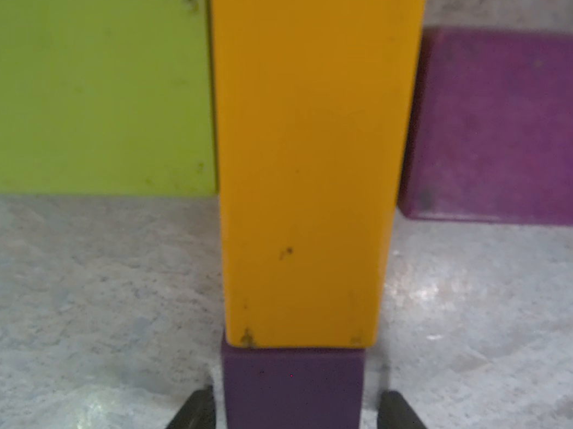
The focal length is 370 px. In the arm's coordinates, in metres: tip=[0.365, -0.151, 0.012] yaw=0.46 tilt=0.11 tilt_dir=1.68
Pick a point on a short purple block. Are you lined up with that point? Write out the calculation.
Short purple block: at (293, 421)
Spot straight below the gripper: (298, 404)
Gap right in the picture ≈ -0.001 m
Gap up in the picture ≈ 0.013 m, after correcting for the viewing angle (in raw pixels, the point is below the landing spot)
Picture right, in the arm's axes = (cos(yaw), sin(yaw)) = (cos(0.46), sin(0.46)) = (0.896, 0.444)
Picture up, in the arm's axes = (-sin(yaw), cos(yaw)) = (-0.444, 0.896)
Move = gap right · picture right + gap up · picture up = -0.001 · (0.896, 0.444) + 0.013 · (-0.444, 0.896) = (-0.007, 0.011) m
New position = tip + move = (0.365, -0.151) + (-0.007, 0.011) = (0.358, -0.140) m
Distance to move = √((-0.007)² + 0.011²) = 0.013 m
Lined up (within 0.02 m)? 0.013 < 0.02, so yes
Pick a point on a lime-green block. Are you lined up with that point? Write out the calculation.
Lime-green block: at (8, 84)
Spot straight below the gripper: (298, 404)
Gap right in the picture ≈ -0.041 m
Gap up in the picture ≈ 0.076 m
Picture right, in the arm's axes = (cos(yaw), sin(yaw)) = (cos(0.46), sin(0.46)) = (0.896, 0.444)
Picture up, in the arm's axes = (-sin(yaw), cos(yaw)) = (-0.444, 0.896)
Move = gap right · picture right + gap up · picture up = -0.041 · (0.896, 0.444) + 0.076 · (-0.444, 0.896) = (-0.070, 0.050) m
New position = tip + move = (0.365, -0.151) + (-0.070, 0.050) = (0.295, -0.101) m
Distance to move = √((-0.070)² + 0.050²) = 0.086 m
Lined up (within 0.02 m)? 0.086 ≥ 0.02, so no
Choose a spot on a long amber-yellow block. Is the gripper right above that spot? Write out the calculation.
Long amber-yellow block: at (315, 107)
Spot straight below the gripper: (298, 404)
Gap right in the picture ≈ 0.003 m
Gap up in the picture ≈ 0.073 m
Picture right, in the arm's axes = (cos(yaw), sin(yaw)) = (cos(0.46), sin(0.46)) = (0.896, 0.444)
Picture up, in the arm's axes = (-sin(yaw), cos(yaw)) = (-0.444, 0.896)
Move = gap right · picture right + gap up · picture up = 0.003 · (0.896, 0.444) + 0.073 · (-0.444, 0.896) = (-0.030, 0.067) m
New position = tip + move = (0.365, -0.151) + (-0.030, 0.067) = (0.335, -0.084) m
Distance to move = √((-0.030)² + 0.067²) = 0.073 m
Lined up (within 0.02 m)? 0.073 ≥ 0.02, so no
